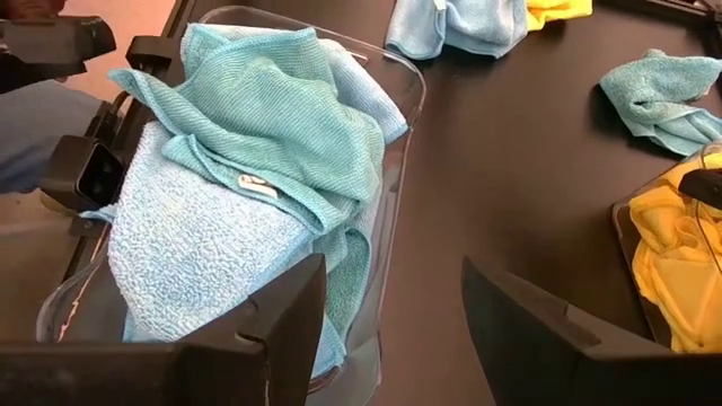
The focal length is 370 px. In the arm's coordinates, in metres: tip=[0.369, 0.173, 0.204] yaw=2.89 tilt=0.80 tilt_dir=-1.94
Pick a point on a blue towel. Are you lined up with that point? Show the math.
Blue towel: pixel (291, 174)
Where the gripper would land, going straight down: (347, 331)
Error right in the picture: about -0.043 m
Error up in the picture: about 0.085 m
Picture right, in the arm's axes = (cos(yaw), sin(yaw)) = (cos(2.89), sin(2.89)) = (-0.969, 0.249)
Picture up, in the arm's axes = (-sin(yaw), cos(yaw)) = (-0.249, -0.969)
Move = error right * picture right + error up * picture up = -0.043 * (-0.969, 0.249) + 0.085 * (-0.249, -0.969) = (0.021, -0.093) m
New position = tip + move = (0.369, 0.173) + (0.021, -0.093) = (0.390, 0.080) m
Distance to move = sqrt(0.021^2 + (-0.093)^2) = 0.095 m
Lined up (within 0.02 m)? 0.095 >= 0.02, so no
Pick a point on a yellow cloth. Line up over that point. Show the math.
Yellow cloth: pixel (678, 276)
Where the gripper would land, going straight down: (347, 331)
Error right in the picture: about 0.296 m
Error up in the picture: about 0.051 m
Picture right, in the arm's axes = (cos(yaw), sin(yaw)) = (cos(2.89), sin(2.89)) = (-0.969, 0.249)
Picture up, in the arm's axes = (-sin(yaw), cos(yaw)) = (-0.249, -0.969)
Move = error right * picture right + error up * picture up = 0.296 * (-0.969, 0.249) + 0.051 * (-0.249, -0.969) = (-0.300, 0.024) m
New position = tip + move = (0.369, 0.173) + (-0.300, 0.024) = (0.069, 0.197) m
Distance to move = sqrt((-0.300)^2 + 0.024^2) = 0.301 m
Lined up already (within 0.02 m)? 0.301 >= 0.02, so no
